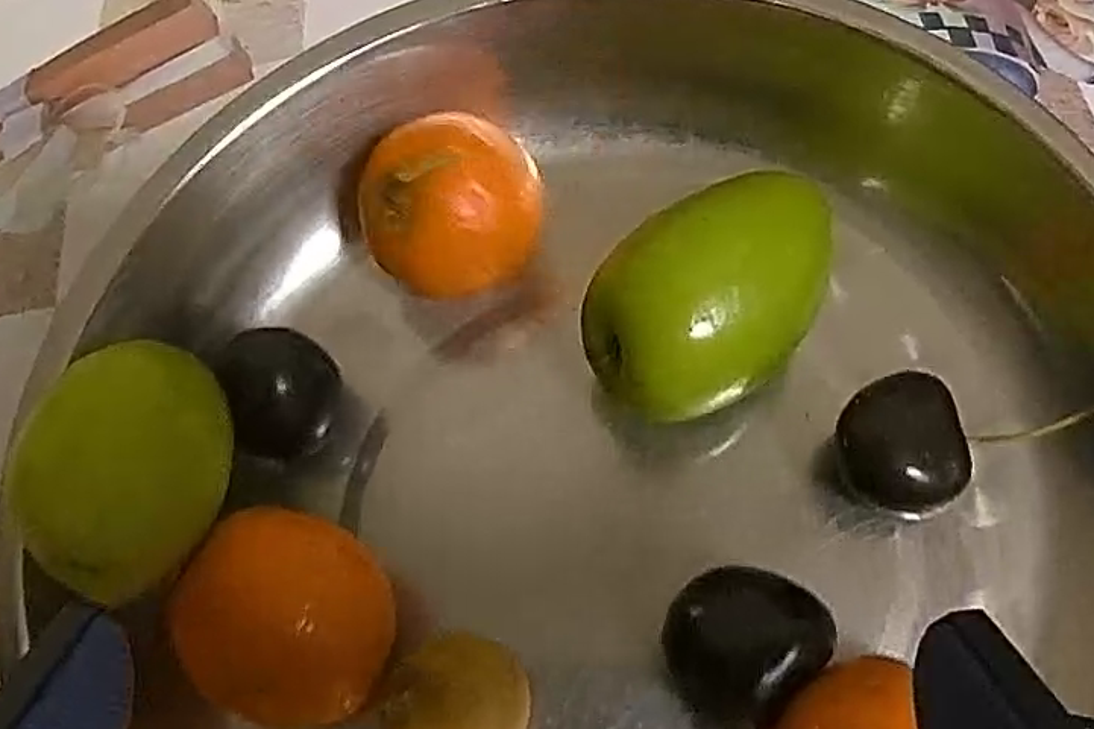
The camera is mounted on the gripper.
Tap the green fruit near x=701, y=304 on its right side, camera view. Does the green fruit near x=701, y=304 end up farther or closer, relative to the orange near x=279, y=620?

closer

Someone behind the camera has a finger on the orange near x=279, y=620. Should I tell them to slide it left or right to reach the green fruit near x=701, y=304?

right

